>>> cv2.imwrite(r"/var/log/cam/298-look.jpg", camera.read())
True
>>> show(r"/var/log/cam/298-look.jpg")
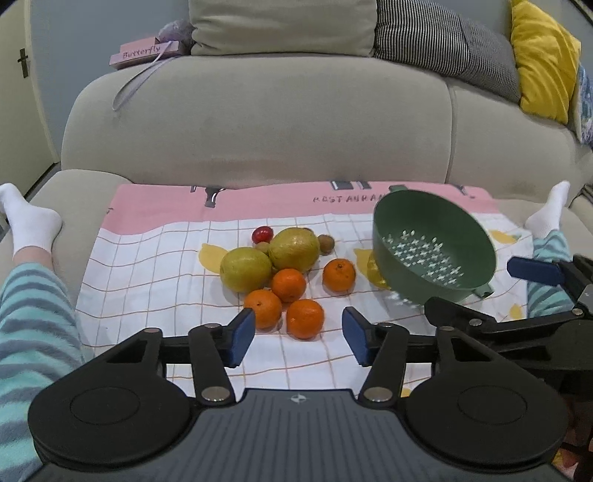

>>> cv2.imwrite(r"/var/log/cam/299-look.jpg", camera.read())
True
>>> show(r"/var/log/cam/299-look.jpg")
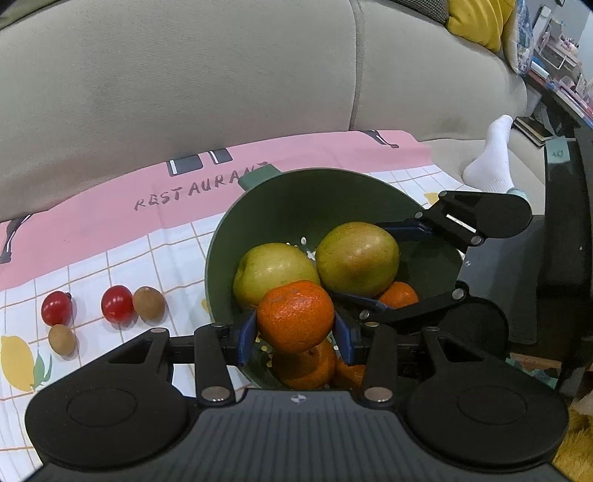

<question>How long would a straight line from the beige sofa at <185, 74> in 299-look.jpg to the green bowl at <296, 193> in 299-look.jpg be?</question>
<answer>The distance is about 228 millimeters.</answer>
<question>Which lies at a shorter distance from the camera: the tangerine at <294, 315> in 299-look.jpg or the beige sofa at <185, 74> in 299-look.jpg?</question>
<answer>The tangerine is closer to the camera.</answer>
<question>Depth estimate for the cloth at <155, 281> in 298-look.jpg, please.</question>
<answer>The cloth at <155, 281> in 298-look.jpg sits about 365 millimeters away.</answer>
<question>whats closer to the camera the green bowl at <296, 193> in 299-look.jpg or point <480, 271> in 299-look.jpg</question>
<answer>I'd say point <480, 271> in 299-look.jpg.</answer>
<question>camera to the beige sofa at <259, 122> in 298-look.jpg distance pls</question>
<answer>Somewhere near 515 millimeters.</answer>
